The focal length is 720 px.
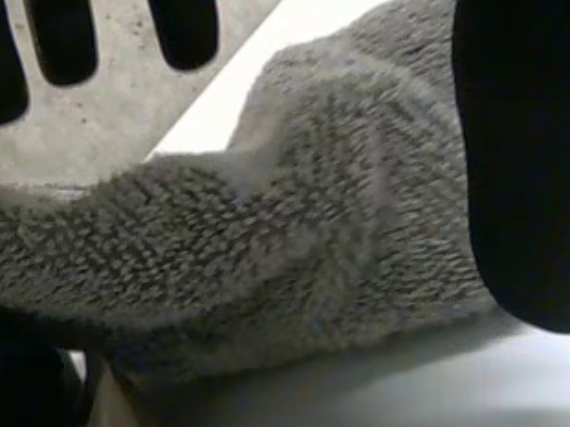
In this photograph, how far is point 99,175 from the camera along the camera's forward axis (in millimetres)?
542

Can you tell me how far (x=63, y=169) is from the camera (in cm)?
52.2

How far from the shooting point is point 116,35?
1.892ft

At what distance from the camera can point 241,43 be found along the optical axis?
0.67 metres

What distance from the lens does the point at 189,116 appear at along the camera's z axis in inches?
22.73
